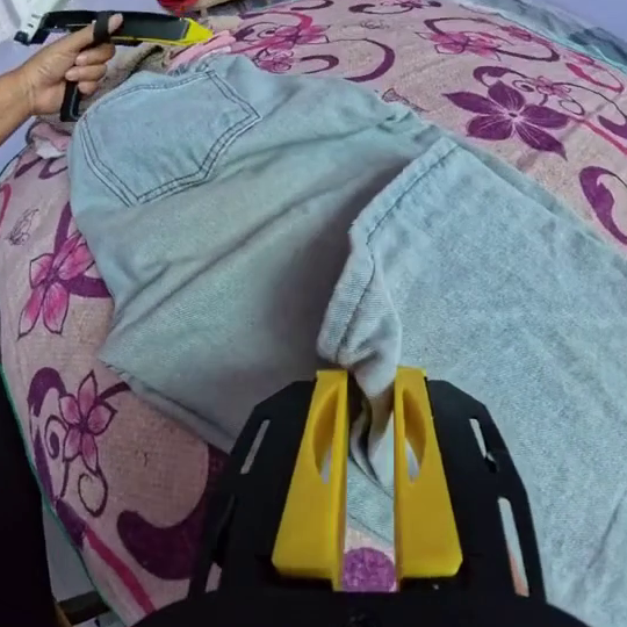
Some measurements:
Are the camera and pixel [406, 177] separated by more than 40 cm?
no

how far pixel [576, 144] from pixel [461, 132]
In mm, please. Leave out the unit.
125

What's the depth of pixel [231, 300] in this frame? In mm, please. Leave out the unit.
195

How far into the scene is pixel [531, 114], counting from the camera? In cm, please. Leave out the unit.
27.0

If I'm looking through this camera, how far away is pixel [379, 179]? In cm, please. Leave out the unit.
22.3

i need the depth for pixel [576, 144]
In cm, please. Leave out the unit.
24.3

